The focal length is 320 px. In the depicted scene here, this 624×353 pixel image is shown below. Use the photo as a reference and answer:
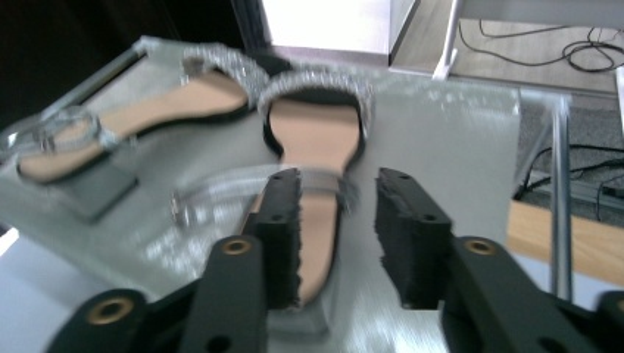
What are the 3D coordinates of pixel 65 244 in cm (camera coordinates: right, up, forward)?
(-18.0, -5.0, 23.2)

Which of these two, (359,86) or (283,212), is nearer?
(283,212)

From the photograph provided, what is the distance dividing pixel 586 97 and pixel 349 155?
1.72 meters

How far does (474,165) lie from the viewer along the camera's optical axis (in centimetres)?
23.6

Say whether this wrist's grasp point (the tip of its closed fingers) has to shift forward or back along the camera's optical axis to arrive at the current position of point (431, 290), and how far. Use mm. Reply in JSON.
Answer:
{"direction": "back", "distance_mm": 33}

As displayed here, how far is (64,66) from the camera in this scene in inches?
47.60

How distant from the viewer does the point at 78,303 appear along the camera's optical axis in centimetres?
40.8

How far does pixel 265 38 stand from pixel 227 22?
33.7cm

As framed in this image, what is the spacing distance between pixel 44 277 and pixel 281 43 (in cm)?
177.6

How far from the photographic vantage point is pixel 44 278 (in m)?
0.44

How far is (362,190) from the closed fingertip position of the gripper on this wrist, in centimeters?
12.8

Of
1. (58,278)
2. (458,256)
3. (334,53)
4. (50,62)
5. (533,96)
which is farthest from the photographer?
(334,53)

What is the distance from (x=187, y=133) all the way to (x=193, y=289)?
0.851 feet

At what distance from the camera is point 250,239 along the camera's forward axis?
0.238 feet

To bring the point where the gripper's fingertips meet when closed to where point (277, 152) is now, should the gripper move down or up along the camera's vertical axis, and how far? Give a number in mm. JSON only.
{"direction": "up", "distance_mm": 26}

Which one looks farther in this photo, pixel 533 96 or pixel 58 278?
pixel 58 278

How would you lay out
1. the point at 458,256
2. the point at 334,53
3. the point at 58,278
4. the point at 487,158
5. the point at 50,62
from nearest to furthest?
the point at 458,256 < the point at 487,158 < the point at 58,278 < the point at 50,62 < the point at 334,53

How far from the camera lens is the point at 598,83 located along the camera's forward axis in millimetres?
1465

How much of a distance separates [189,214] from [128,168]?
0.271 feet

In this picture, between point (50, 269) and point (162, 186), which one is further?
point (50, 269)

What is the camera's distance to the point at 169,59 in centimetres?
40.6

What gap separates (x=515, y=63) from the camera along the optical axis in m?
1.64

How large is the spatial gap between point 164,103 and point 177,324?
27.3cm

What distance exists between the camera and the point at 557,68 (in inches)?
61.92

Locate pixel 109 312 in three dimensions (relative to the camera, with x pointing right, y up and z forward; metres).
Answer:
(-0.035, -0.024, 0.056)

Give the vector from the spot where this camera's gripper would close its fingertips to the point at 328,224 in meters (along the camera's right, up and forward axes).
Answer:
(0.001, -0.022, 0.077)

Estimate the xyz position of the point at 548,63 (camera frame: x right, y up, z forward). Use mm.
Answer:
(1195, 567, 1602)
